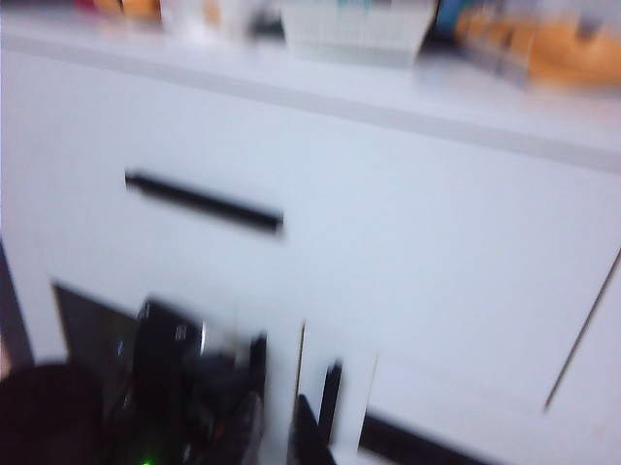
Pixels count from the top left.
depth to the point at <95, 121> = 15.3 inches.
the point at <469, 294> depth estimate = 13.1 inches.
farther target (the point at <232, 302>, the point at <144, 45>) = The point at <232, 302>.
nearer item, the point at <437, 264> vs the point at <530, 103> = The point at <530, 103>.
distance from camera to the point at <354, 148> = 12.4 inches.
